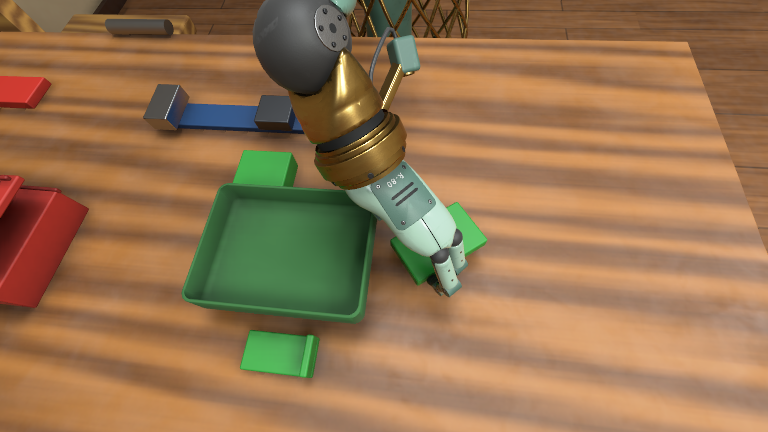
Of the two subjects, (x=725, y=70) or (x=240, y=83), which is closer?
(x=240, y=83)

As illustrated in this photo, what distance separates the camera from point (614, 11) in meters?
1.89

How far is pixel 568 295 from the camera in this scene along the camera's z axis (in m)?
0.34

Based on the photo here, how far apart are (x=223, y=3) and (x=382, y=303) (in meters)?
2.49

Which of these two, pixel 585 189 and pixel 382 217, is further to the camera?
pixel 585 189

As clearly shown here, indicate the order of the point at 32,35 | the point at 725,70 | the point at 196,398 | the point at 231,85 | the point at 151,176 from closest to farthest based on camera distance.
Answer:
the point at 196,398 < the point at 151,176 < the point at 231,85 < the point at 32,35 < the point at 725,70

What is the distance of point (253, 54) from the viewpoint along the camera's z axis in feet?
1.72

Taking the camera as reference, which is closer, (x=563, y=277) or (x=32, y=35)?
(x=563, y=277)

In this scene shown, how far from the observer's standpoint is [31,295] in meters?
0.37

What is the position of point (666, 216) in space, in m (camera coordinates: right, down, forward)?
(0.300, 0.001, 0.371)

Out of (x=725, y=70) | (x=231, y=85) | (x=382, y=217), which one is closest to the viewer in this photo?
(x=382, y=217)

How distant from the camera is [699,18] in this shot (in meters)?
1.82

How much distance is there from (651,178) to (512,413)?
0.30 metres

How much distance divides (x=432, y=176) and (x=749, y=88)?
2092 mm

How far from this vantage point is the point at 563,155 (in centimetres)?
41.2

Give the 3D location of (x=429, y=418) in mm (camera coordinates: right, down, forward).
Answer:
(40, 177, 305)

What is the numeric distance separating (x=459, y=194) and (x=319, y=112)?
232 millimetres

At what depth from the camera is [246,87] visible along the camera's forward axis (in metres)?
0.49

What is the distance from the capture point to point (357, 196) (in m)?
0.24

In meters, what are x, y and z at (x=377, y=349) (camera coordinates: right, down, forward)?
(-0.006, 0.127, 0.332)

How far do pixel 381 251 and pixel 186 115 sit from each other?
325mm

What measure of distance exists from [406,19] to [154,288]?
844mm

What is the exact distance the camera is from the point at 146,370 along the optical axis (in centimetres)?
33.8
